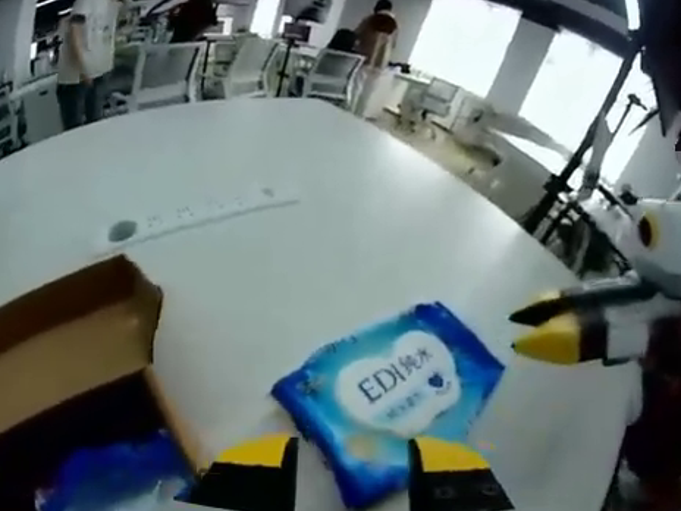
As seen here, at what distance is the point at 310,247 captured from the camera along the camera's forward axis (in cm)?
37.1

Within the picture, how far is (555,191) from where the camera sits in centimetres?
72.8

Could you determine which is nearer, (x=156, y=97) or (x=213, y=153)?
(x=213, y=153)

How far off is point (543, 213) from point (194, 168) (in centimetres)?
89.5

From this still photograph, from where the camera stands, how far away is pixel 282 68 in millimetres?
3105

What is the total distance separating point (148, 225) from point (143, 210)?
3.8 cm

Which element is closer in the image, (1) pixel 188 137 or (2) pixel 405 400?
(2) pixel 405 400

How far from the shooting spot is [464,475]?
2.70 inches

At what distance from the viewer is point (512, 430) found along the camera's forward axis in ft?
0.774

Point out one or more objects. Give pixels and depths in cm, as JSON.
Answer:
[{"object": "power strip", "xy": [209, 209], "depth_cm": 38.6}]

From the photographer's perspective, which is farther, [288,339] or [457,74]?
[457,74]

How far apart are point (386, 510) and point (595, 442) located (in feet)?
0.960

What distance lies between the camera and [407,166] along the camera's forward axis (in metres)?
0.670

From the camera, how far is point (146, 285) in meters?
0.159

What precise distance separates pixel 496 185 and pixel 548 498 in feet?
7.566

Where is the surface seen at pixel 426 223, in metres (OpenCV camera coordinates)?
(0.137, -0.052, 0.485)

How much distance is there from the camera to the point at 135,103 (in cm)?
142.6

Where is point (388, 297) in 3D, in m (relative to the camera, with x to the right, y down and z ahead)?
(0.053, 0.046, 0.338)
